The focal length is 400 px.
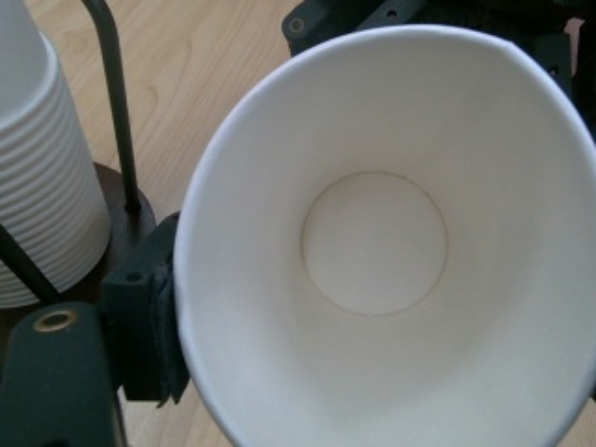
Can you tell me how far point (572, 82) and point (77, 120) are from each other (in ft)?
0.583

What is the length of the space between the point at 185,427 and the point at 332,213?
0.125 m

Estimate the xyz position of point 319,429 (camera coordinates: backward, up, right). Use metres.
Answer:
(-0.075, -0.039, 0.004)

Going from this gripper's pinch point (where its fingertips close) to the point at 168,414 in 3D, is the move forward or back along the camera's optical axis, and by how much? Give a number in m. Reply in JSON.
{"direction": "forward", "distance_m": 0.069}

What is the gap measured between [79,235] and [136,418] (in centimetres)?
8.3

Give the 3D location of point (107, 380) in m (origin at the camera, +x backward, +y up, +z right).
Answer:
(-0.053, -0.020, -0.024)

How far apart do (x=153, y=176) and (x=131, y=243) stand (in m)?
0.056

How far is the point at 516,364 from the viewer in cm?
7.0

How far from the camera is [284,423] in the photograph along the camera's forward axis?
0.073 metres

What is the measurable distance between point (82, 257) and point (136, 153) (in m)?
0.093

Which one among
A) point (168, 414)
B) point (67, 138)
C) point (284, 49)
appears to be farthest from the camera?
point (284, 49)

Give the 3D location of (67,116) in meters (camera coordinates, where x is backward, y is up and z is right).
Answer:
(-0.149, 0.039, -0.083)

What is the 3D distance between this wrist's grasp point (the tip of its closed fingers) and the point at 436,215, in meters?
0.025

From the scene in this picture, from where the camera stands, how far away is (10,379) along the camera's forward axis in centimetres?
5.3

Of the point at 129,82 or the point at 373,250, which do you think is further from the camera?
the point at 129,82

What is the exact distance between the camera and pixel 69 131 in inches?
5.96

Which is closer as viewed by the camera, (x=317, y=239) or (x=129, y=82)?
(x=317, y=239)

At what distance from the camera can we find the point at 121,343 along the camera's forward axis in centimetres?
6.7

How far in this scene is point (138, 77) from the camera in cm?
30.1

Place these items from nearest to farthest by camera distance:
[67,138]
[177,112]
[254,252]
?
1. [254,252]
2. [67,138]
3. [177,112]

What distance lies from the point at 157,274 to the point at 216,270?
1.2 centimetres

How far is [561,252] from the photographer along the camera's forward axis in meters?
0.067

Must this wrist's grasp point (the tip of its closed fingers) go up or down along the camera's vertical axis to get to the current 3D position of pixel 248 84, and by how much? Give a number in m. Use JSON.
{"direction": "up", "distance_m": 0.116}

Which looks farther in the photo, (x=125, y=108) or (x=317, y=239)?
(x=125, y=108)

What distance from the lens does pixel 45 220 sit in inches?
6.20

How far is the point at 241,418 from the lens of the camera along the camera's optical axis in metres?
0.069

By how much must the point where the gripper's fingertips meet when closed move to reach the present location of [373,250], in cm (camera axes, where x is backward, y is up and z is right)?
(-0.7, -0.2, 0.5)
